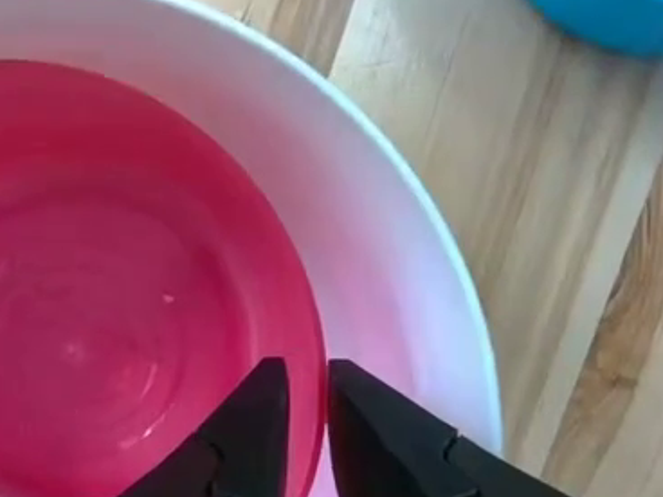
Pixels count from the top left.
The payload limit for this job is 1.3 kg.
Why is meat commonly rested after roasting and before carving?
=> Resting allows the meat to retain more of its juices when it is carved.
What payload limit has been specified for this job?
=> 1.3 kg
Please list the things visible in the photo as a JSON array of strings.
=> ["pink bowl", "white bowl", "blue object", "wooden surface", "black gripper fingers"]
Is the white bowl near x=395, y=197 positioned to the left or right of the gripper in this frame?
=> right
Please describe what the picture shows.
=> The picture shows black gripper fingers at the rim of a deep pink bowl nested in a larger white bowl on a wooden surface, with part of a blue object at the upper right.
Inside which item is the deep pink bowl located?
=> The deep pink bowl is inside the larger white bowl.
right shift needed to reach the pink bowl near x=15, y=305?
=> no
